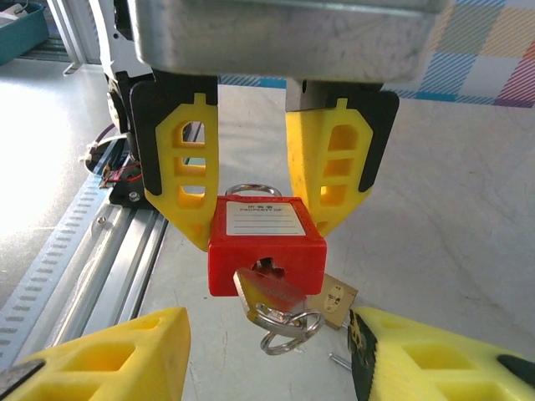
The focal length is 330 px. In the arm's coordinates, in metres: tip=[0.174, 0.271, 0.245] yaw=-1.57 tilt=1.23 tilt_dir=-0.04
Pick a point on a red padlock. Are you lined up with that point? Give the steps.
Red padlock: at (255, 229)
Going straight down, the gripper lands at: (268, 325)
Offset right in the image ≈ -0.005 m
Offset up in the image ≈ 0.033 m
Image right, in the arm's axes = (cos(yaw), sin(yaw)) = (cos(-1.57), sin(-1.57)) = (0.001, -1.000)
Image up, in the arm's axes = (-sin(yaw), cos(yaw)) = (1.000, 0.001)
Move = offset right * image right + offset up * image up = -0.005 * (0.001, -1.000) + 0.033 * (1.000, 0.001) = (0.033, 0.005) m
New position = tip + move = (0.174, 0.271) + (0.033, 0.005) = (0.207, 0.276) m
Length of the move = sqrt(0.033^2 + 0.005^2) = 0.033 m
Lined up (within 0.02 m)? 0.033 >= 0.02, so no
